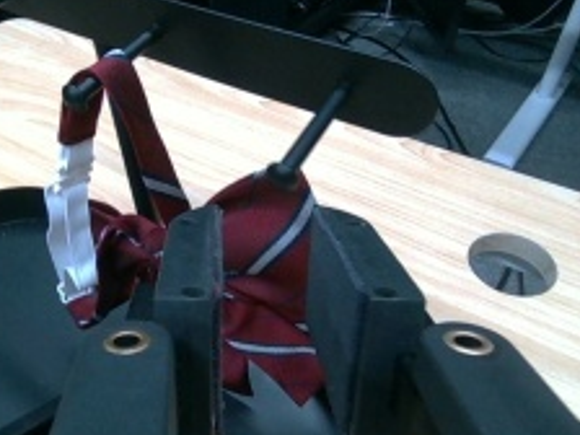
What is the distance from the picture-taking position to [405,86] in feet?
0.51

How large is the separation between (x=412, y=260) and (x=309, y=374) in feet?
0.45

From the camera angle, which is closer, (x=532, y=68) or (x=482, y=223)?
(x=482, y=223)

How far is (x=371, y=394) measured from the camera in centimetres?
8.0

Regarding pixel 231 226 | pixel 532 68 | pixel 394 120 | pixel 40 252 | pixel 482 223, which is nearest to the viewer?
pixel 394 120

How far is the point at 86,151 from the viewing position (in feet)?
0.63

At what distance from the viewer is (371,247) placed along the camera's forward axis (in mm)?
92

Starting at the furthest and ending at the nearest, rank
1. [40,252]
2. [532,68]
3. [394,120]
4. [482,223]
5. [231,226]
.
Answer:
[532,68]
[482,223]
[40,252]
[231,226]
[394,120]

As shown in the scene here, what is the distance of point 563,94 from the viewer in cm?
164.6

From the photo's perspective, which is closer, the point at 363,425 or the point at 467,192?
the point at 363,425

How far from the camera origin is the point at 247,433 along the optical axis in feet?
0.89

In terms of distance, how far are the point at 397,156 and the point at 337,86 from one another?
272 mm

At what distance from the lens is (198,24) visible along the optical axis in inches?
6.73

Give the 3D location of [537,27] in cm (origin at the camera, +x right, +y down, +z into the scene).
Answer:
(73.3, -57.0, 180.6)

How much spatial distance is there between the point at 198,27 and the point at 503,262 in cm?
26.6

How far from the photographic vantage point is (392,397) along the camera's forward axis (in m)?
0.08

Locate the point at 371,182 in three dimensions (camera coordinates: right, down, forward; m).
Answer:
(0.055, -0.024, 0.404)

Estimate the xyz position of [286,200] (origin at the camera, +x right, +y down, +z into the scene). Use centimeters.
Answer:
(-0.2, -0.5, 18.7)

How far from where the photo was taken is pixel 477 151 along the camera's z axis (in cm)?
147.8

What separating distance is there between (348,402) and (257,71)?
11.7cm

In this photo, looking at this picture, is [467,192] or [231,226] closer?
[231,226]

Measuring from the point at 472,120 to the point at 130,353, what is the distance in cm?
160.7

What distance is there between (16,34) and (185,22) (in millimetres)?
481
